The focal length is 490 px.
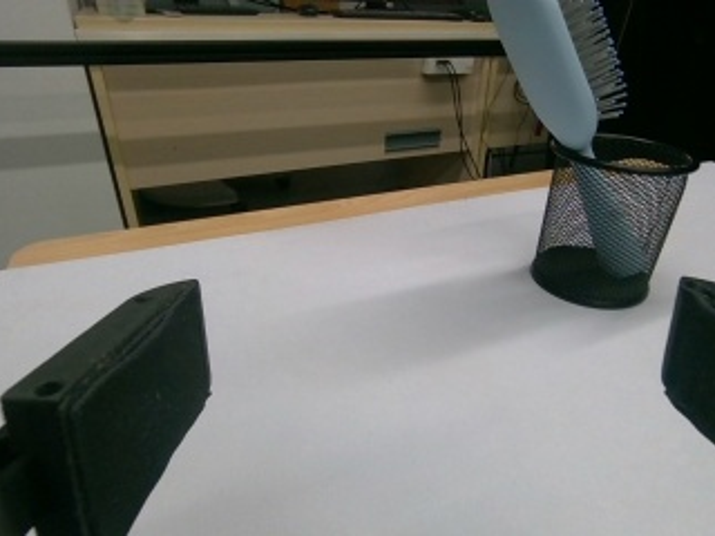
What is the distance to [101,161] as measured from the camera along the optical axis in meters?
1.26

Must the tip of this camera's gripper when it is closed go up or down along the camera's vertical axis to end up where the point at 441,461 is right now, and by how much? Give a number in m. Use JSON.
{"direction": "down", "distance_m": 0.078}

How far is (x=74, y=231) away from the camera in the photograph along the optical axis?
1.31 m

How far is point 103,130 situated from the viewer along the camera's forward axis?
125.3 centimetres

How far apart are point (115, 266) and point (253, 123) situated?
1122 millimetres

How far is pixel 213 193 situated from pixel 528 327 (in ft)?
5.88

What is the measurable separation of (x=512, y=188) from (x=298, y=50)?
67.2 centimetres

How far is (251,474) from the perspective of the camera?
206 millimetres

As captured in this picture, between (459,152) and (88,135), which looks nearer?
(88,135)

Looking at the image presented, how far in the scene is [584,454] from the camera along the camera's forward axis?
0.21 metres

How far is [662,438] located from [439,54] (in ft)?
3.69

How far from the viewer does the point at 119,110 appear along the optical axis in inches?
49.32

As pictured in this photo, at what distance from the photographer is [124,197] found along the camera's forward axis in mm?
1342

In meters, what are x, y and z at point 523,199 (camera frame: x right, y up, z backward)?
(0.173, 0.071, -0.495)

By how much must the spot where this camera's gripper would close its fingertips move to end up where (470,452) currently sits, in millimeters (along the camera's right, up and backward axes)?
(35, -75, -102)

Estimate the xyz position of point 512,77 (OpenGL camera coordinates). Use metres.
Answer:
(0.539, 0.662, -1.648)

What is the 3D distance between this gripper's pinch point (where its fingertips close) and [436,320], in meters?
0.20

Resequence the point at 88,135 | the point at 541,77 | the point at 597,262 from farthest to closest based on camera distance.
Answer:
1. the point at 88,135
2. the point at 597,262
3. the point at 541,77

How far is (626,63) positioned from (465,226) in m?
1.25

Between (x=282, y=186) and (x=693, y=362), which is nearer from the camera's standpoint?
(x=693, y=362)

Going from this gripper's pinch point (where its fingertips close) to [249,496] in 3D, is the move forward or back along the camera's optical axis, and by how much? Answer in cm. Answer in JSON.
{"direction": "forward", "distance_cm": 8.4}

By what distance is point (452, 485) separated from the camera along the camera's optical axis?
20.0 centimetres

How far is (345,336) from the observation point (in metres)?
0.29

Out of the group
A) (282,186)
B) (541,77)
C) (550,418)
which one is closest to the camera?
(550,418)

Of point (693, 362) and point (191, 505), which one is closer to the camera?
point (693, 362)

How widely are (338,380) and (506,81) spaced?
64.58 inches

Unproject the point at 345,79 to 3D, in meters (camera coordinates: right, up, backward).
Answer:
(-0.035, 0.557, -1.432)
